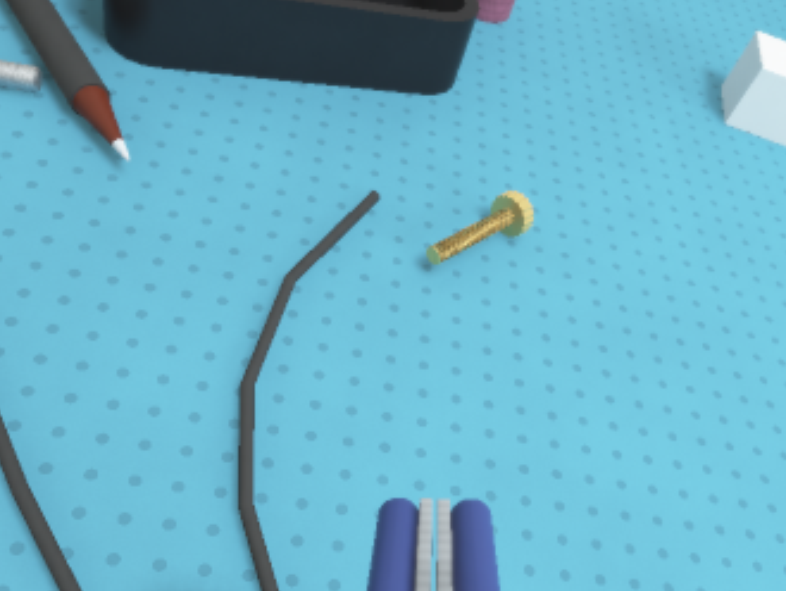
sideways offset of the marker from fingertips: 0.12 meters to the left
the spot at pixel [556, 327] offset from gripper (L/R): 0.04 meters to the right
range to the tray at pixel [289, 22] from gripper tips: 0.21 meters
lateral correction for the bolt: right
